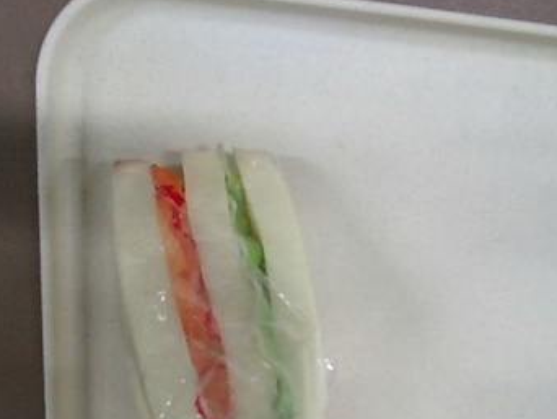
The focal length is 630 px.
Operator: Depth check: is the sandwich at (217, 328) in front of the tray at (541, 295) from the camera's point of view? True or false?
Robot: True
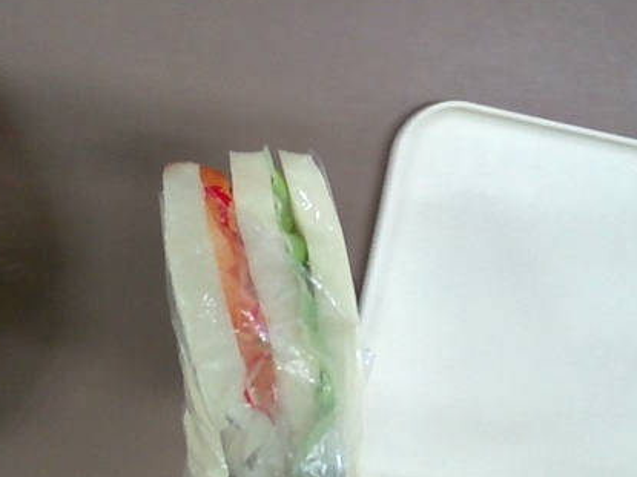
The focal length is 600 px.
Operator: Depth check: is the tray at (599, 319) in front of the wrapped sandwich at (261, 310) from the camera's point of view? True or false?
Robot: False
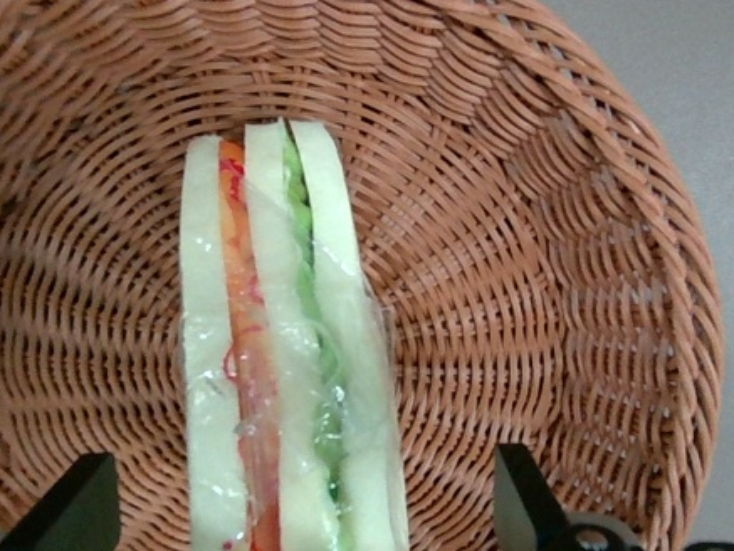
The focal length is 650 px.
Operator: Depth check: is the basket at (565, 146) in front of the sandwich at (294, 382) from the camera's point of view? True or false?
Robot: False
